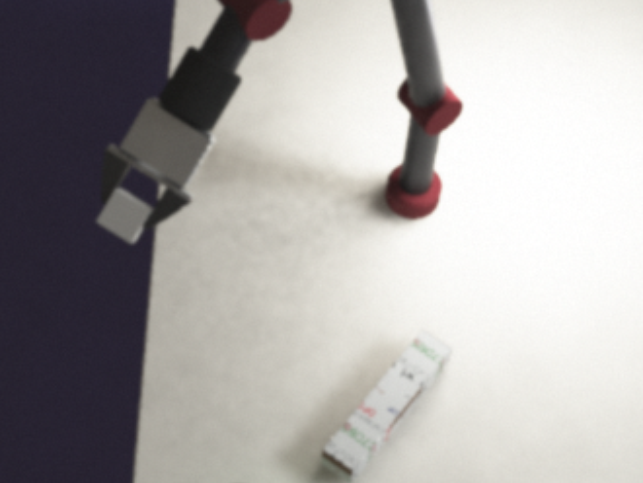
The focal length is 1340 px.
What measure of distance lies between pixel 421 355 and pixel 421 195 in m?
0.232

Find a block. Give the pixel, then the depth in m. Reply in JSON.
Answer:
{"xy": [125, 215], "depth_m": 1.369}

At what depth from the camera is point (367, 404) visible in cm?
154.2

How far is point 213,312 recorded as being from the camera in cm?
164.5

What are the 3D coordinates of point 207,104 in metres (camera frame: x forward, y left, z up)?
(1.344, 0.113, 0.135)

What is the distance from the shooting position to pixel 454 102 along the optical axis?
155.7cm

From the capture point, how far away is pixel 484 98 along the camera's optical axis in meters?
1.845

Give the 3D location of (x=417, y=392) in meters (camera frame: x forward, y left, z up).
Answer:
(1.560, -0.113, -0.177)

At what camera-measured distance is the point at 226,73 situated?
134.1 cm

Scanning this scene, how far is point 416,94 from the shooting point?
1.538 meters

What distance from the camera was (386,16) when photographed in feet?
6.285

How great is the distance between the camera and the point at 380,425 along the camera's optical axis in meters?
1.528
